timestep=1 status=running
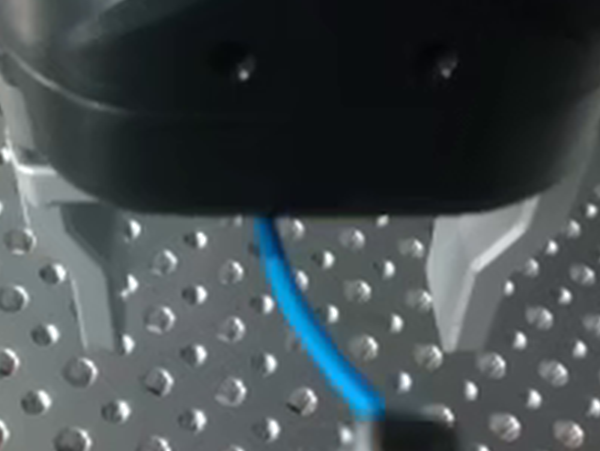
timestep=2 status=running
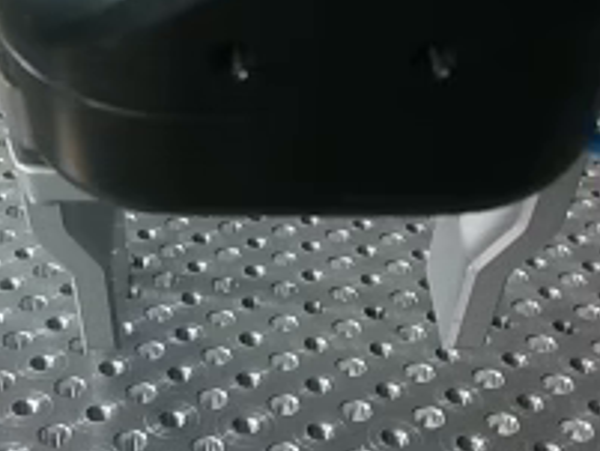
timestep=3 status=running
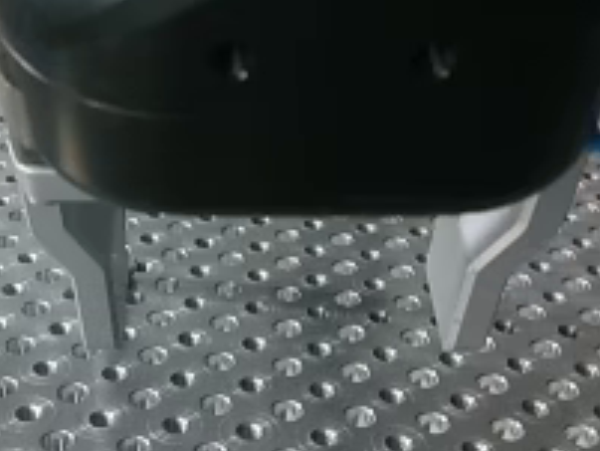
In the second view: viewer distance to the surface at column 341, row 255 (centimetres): 33
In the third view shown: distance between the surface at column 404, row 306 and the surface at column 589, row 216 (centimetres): 11
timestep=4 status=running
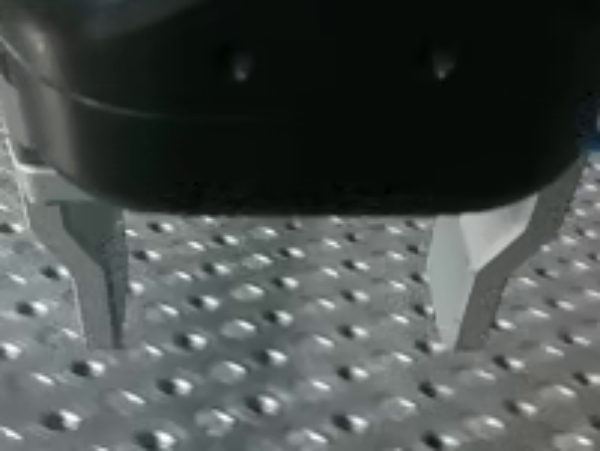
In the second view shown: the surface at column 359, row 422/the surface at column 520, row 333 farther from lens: surface at column 520, row 333
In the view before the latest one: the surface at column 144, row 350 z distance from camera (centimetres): 27
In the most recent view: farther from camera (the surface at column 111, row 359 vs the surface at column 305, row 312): surface at column 305, row 312
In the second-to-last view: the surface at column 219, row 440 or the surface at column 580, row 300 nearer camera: surface at column 219, row 440
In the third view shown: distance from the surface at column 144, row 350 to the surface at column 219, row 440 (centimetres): 4
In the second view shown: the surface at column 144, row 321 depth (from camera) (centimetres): 28
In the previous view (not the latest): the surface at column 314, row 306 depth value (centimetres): 30
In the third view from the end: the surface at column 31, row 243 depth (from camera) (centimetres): 31
